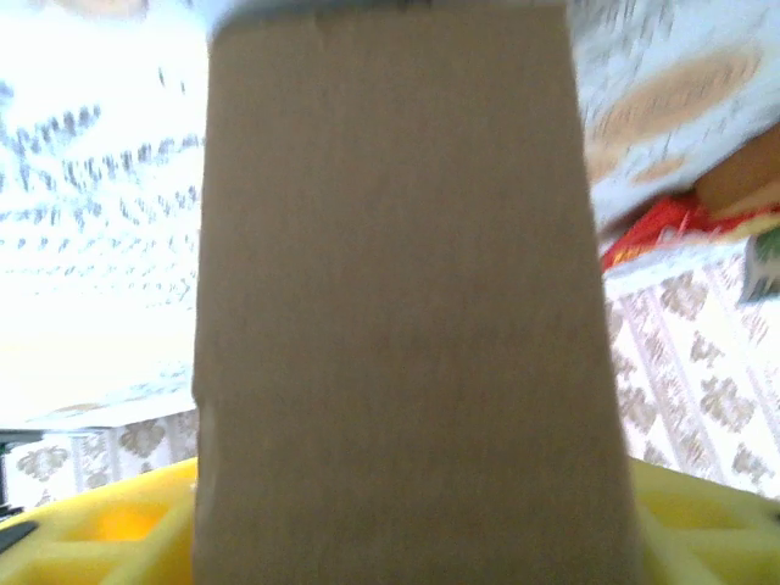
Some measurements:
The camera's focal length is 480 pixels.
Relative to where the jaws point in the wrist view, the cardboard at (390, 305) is 4.6 cm up.
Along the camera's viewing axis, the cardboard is 5.7 cm out.
